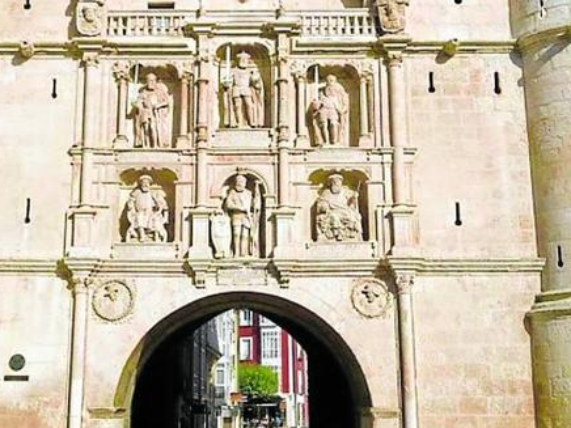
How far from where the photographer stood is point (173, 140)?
21.3 meters

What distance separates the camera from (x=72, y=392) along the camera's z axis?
19.0 metres

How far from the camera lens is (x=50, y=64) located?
2122 cm

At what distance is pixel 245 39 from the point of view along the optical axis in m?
21.5

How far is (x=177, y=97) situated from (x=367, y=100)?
4.79m

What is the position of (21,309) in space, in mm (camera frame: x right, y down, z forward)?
(-6184, 2239, 19629)

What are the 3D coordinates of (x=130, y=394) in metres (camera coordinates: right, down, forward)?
(-3.75, 4.37, 20.35)

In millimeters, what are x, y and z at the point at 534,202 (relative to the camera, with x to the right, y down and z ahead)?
(5988, -279, 20818)

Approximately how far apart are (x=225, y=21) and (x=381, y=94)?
14.1 ft

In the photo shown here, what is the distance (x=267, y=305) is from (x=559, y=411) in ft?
23.1

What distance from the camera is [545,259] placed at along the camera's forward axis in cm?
2029

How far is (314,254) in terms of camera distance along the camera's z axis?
66.1 feet

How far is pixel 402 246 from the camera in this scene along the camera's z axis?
790 inches

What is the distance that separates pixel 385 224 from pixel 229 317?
2037 inches

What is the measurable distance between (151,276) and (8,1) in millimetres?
8228

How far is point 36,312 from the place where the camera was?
1961 cm

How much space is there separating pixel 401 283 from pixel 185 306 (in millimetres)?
5047

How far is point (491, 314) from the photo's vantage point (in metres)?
20.1
